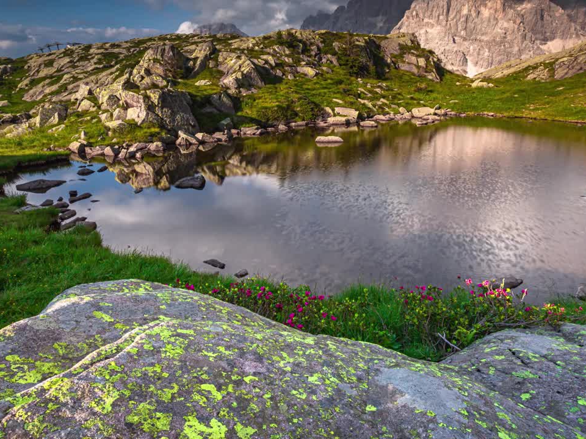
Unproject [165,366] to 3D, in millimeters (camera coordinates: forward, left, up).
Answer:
(3137, 1167, -1351)

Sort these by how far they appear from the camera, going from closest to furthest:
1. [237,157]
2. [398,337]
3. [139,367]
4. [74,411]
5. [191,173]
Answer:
1. [74,411]
2. [139,367]
3. [398,337]
4. [191,173]
5. [237,157]

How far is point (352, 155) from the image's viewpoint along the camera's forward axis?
55534 mm

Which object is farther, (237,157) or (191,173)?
(237,157)

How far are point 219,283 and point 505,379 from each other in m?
10.2

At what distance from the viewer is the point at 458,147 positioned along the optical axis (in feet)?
192

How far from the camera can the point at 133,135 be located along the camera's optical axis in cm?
6560

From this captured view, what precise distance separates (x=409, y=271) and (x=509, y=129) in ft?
250

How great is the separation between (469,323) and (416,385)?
742 cm

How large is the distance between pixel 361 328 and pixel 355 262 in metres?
11.5

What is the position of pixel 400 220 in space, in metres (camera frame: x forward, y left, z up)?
(27.65, -8.87, -0.07)

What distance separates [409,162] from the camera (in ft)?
160

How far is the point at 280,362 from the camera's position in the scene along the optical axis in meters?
3.71

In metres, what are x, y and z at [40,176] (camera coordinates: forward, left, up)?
(45.09, 33.06, 5.66)

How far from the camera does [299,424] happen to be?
297 cm

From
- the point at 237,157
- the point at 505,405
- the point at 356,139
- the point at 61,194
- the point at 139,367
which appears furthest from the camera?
the point at 356,139

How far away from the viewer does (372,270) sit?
66.6 ft

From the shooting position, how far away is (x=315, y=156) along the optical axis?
2191 inches

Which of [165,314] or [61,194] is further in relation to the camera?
[61,194]

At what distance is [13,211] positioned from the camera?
89.2ft

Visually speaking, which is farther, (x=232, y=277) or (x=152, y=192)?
(x=152, y=192)

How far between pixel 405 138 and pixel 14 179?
66186mm

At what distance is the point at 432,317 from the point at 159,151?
61.9m
